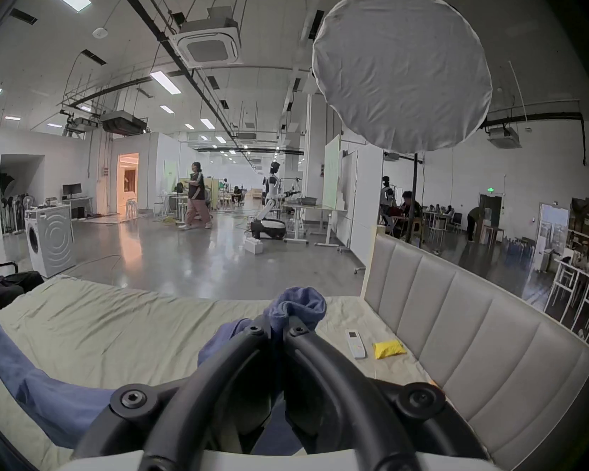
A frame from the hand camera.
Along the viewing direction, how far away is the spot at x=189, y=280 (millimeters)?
From the lens, the spot at x=189, y=280 is about 2024 mm away.

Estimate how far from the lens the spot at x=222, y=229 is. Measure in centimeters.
From the viewpoint of this photo, the spot at x=222, y=229 is 450.4 cm away.

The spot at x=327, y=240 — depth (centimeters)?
From the viewpoint of this photo, the spot at x=327, y=240 is 383.8 cm away.

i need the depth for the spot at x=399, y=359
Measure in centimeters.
Seen from the camera, the spot at x=399, y=359 lies at a depth of 55.7 cm.

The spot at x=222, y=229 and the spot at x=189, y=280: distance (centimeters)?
Straight-line distance, the spot at x=222, y=229 to the spot at x=189, y=280: 261.8 cm.

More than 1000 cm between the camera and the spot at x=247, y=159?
No

